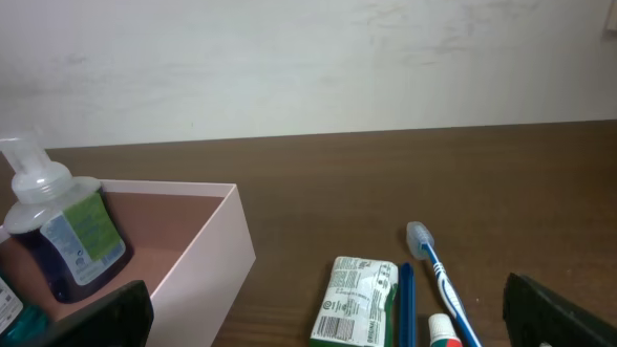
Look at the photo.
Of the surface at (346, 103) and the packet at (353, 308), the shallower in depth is the packet at (353, 308).
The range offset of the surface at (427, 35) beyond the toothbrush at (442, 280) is 239mm.
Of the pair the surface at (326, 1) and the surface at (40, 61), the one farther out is the surface at (40, 61).
